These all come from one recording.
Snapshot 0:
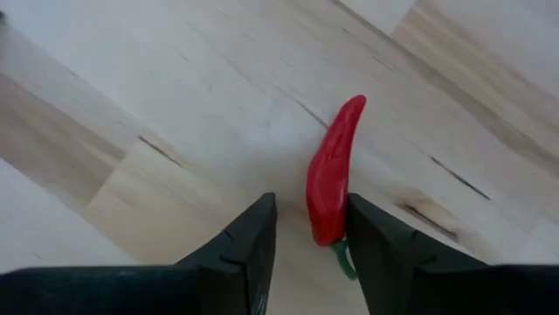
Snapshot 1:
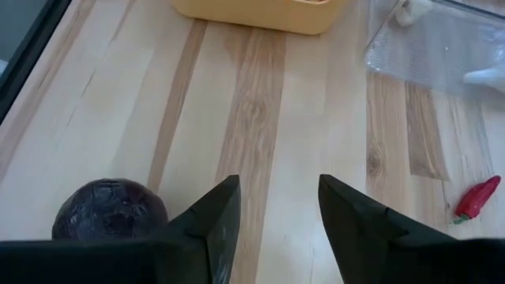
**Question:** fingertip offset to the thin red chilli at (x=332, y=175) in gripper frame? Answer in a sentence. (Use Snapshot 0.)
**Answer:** The move that takes the tool tip to the thin red chilli at (x=332, y=175), in its own frame, is 0.7 cm right, 1.6 cm up and 0.6 cm back.

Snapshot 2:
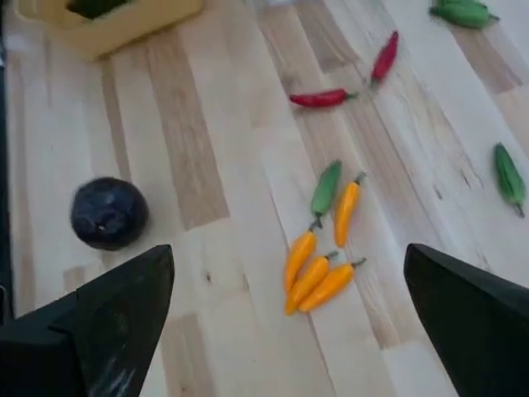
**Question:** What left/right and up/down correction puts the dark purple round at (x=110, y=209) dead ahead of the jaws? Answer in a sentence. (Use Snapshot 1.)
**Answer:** For a straight-on approach to the dark purple round at (x=110, y=209), shift the end effector 9.7 cm left and 3.4 cm down.

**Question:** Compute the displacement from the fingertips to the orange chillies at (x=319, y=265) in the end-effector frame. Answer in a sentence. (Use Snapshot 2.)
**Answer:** In the end effector's own frame, reaching the orange chillies at (x=319, y=265) takes a move of 4.1 cm right, 9.9 cm down and 16.4 cm forward.

